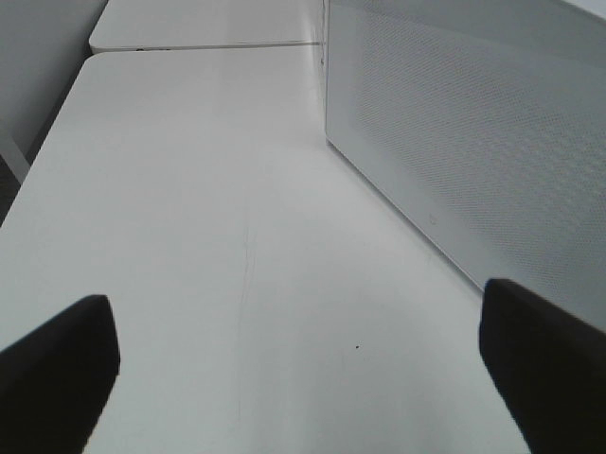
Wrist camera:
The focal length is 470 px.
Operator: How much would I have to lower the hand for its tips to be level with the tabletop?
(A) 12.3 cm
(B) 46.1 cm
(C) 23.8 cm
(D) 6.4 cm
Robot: C
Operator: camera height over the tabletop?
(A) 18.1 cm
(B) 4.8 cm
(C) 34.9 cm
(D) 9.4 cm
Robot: C
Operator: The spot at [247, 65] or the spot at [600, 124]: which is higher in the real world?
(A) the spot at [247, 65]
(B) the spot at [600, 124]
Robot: B
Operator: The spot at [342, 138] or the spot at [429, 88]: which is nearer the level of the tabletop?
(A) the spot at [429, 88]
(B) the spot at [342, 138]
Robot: B
